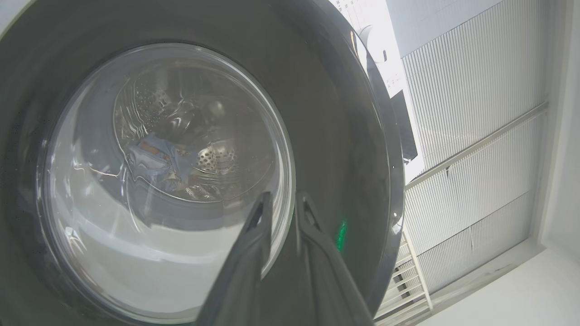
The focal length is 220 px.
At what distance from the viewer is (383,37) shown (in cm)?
29.8
